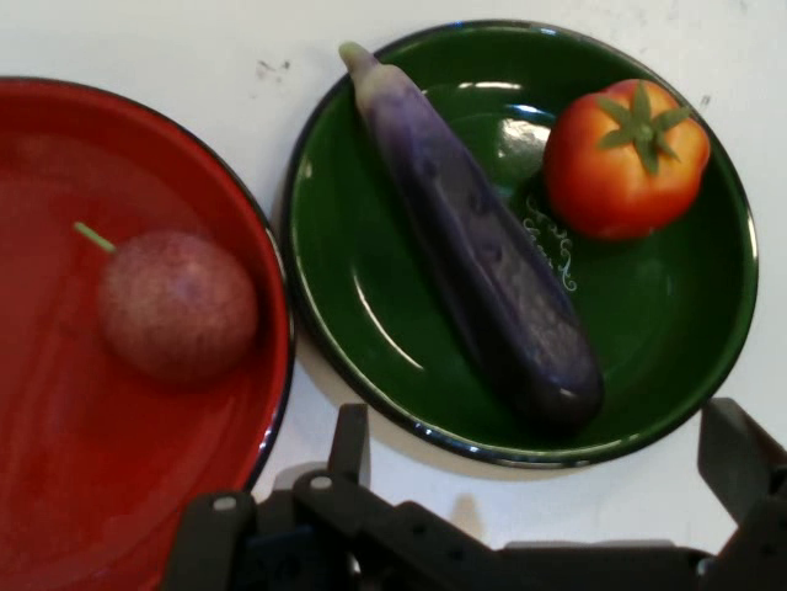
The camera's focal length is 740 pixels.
Before I go further, how long is the purple eggplant at (x=486, y=240)?
7.7 in

The purple eggplant at (x=486, y=240) — how wide is it in reality?
1.8 in

Which object, the round reddish fruit at (x=176, y=307) or the green plate at (x=664, y=320), has more distance to the camera?
the green plate

The round reddish fruit at (x=176, y=307): how wide?
2.5 in

Checking: how far is the red plate at (x=74, y=431) from my camera right now?
12.6 in

